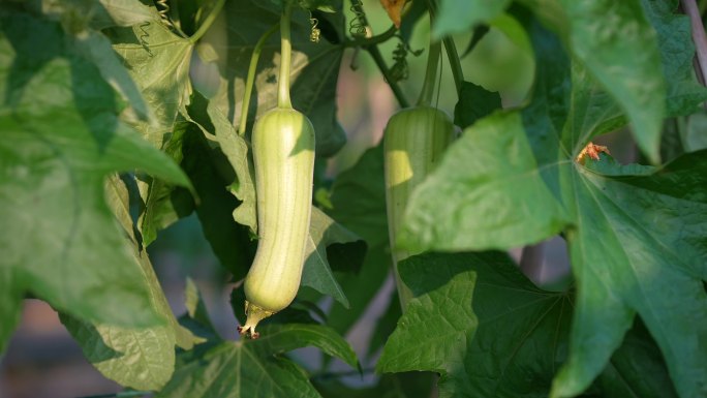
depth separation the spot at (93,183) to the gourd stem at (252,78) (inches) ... 9
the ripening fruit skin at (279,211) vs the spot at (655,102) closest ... spot at (655,102)
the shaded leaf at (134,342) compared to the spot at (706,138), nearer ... shaded leaf at (134,342)
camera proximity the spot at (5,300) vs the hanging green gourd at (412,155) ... spot at (5,300)
